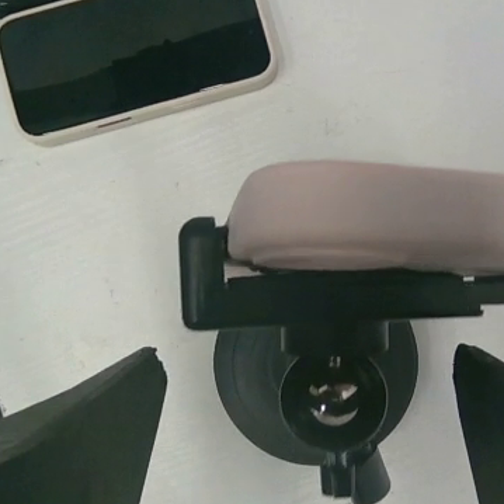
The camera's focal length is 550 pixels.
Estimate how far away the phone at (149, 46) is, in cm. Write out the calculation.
Real size ≈ 15.0 cm
Edges: (7, 86), (266, 15)
Apparent size = √((266 - 7)² + (86 - 15)²) = 269 px
Depth = focal length · real size / apparent size = 550 · 15.0 / 269 = 30.7 cm
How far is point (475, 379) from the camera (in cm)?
13.3
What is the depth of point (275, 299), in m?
0.117
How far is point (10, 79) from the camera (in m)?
0.303
